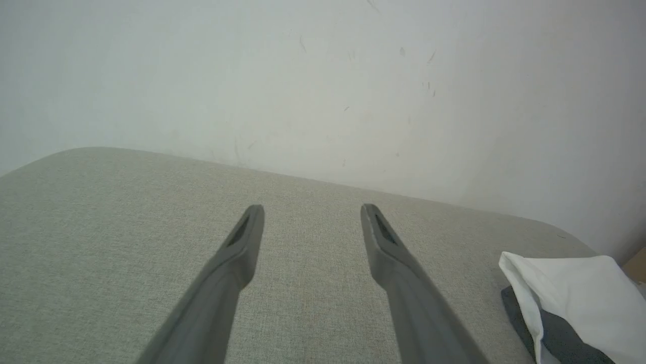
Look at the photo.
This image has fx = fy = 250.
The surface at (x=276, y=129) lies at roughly 57.9 cm from the camera.
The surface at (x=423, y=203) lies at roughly 46.3 cm from the camera.
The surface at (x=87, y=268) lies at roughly 21.6 cm from the camera.
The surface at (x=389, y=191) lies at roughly 66.3 cm from the camera.
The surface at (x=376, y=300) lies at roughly 24.5 cm from the camera.
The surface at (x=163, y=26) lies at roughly 47.6 cm from the camera.
